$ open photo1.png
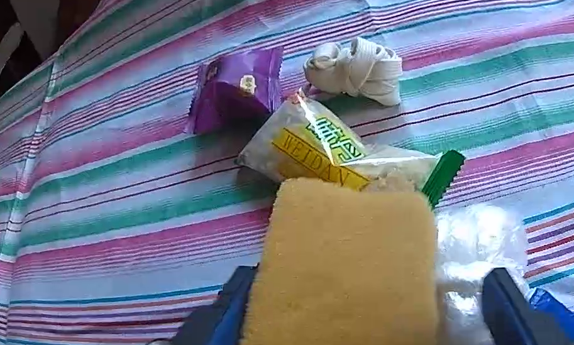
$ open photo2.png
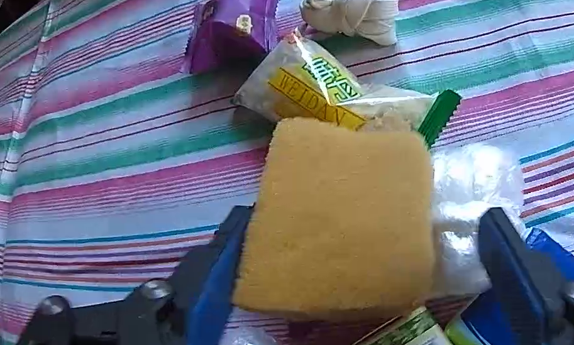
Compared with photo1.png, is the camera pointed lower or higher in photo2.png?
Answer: lower
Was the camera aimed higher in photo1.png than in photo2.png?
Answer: yes
